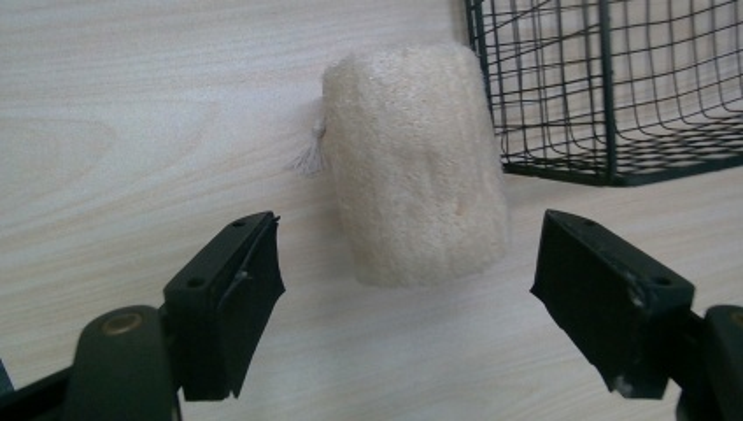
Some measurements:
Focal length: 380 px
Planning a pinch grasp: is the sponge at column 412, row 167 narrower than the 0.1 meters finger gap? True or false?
True
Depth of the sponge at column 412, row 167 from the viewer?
11.9 centimeters
